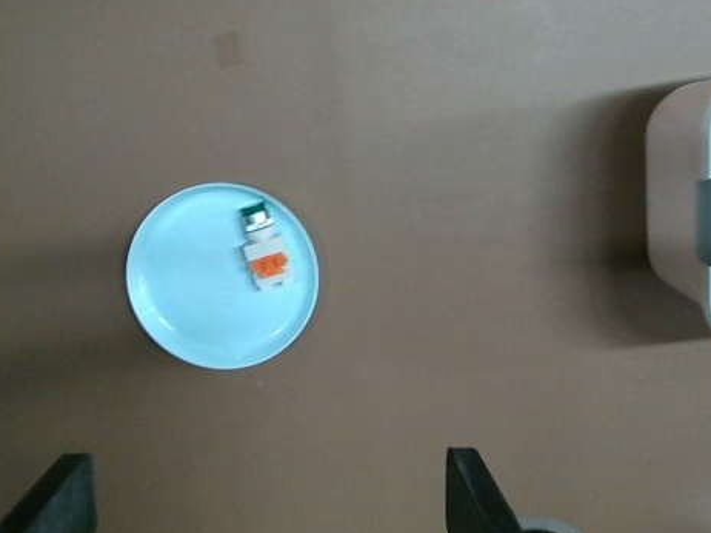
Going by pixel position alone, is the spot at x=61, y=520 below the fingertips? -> Yes.
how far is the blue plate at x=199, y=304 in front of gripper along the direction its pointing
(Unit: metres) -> About 0.425 m, forward only.
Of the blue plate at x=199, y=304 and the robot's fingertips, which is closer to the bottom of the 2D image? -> The robot's fingertips are closer to the bottom edge than the blue plate at x=199, y=304.
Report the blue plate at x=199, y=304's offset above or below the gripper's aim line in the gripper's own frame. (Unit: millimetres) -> You'd move 41 mm down.
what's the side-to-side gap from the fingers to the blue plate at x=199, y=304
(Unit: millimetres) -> 101 mm to the left or so.
